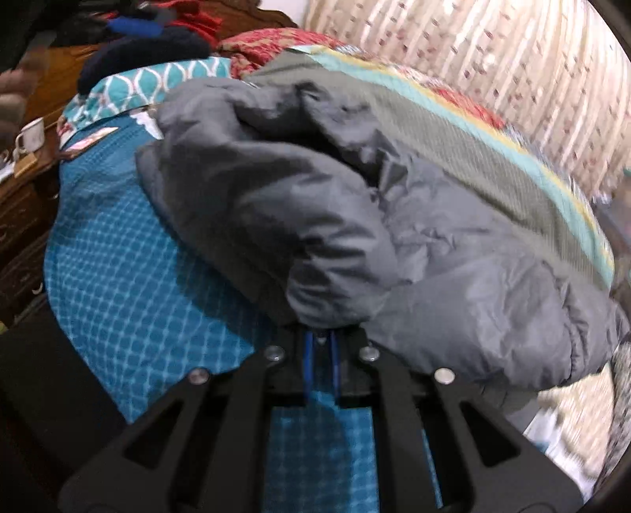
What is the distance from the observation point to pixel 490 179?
0.467 meters

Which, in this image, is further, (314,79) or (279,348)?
(314,79)

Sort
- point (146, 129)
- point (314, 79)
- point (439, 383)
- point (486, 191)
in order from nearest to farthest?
1. point (439, 383)
2. point (146, 129)
3. point (486, 191)
4. point (314, 79)

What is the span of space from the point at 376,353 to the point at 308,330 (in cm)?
2.9

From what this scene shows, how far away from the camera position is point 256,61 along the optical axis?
665mm

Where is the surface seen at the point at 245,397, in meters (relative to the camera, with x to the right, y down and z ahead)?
(-0.021, 0.042, 0.057)

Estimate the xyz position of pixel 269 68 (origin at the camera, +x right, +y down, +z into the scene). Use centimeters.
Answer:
(-17.3, -62.8, 66.3)

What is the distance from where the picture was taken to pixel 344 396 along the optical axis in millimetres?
64

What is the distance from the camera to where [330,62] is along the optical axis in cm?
67.5

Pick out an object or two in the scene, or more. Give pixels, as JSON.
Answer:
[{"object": "grey jacket", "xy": [355, 236]}]

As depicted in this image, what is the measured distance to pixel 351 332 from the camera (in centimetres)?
9.2

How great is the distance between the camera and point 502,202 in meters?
0.452

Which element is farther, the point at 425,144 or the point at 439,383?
the point at 425,144

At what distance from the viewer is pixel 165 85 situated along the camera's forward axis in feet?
1.590

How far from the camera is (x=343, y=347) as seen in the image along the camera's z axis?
0.276 feet

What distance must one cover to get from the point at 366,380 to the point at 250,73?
36.28 inches

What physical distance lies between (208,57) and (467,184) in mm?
886
